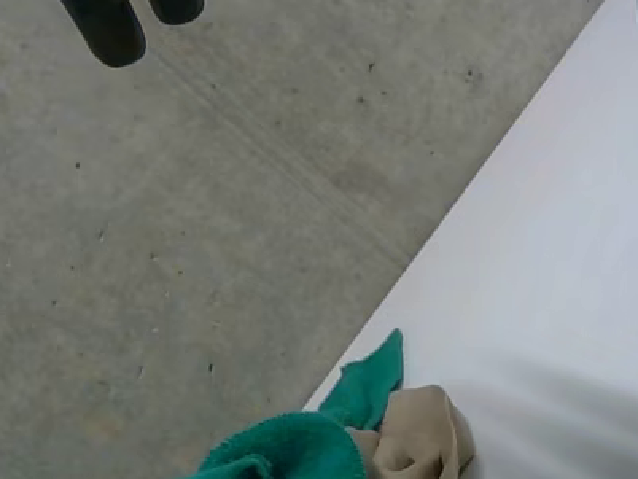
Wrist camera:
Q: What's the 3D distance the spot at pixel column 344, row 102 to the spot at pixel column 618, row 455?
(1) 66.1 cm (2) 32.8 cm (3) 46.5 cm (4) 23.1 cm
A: 3
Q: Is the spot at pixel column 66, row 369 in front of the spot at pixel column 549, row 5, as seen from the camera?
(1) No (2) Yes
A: 2
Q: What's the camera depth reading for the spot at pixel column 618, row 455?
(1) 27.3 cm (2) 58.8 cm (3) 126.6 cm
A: 1
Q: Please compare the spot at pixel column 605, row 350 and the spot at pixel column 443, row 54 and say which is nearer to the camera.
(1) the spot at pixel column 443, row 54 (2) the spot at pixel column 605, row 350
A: 2
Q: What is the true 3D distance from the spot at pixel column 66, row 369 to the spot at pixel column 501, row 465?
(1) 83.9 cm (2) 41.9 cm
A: 2
